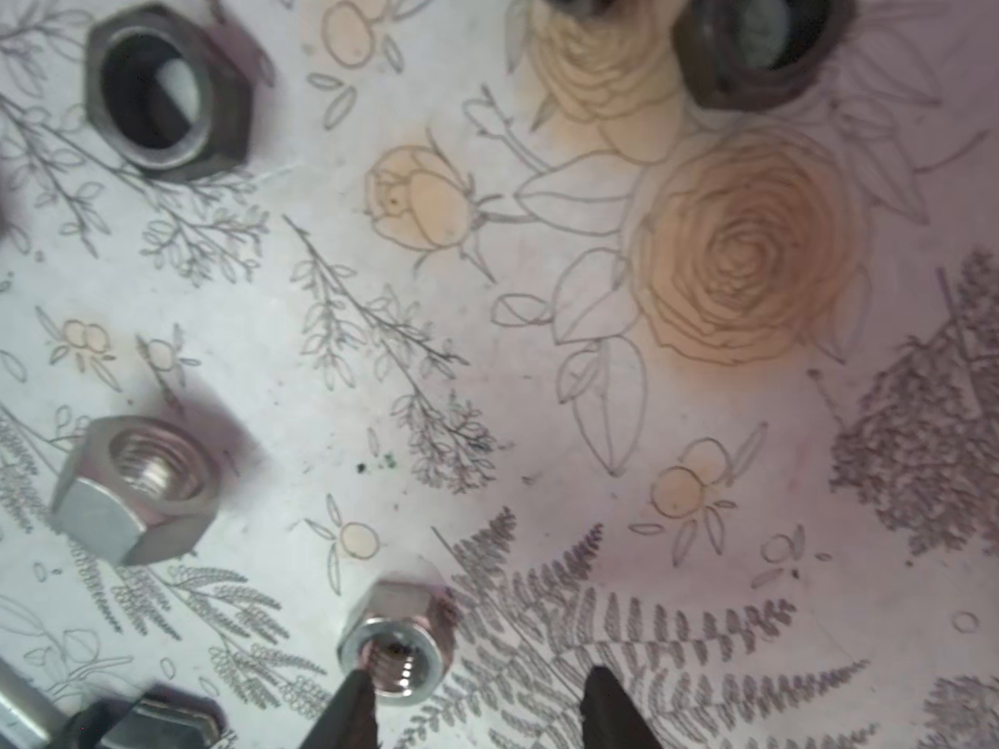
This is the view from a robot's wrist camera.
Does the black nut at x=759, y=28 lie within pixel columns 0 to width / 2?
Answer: no
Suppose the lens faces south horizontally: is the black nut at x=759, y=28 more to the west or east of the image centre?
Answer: west
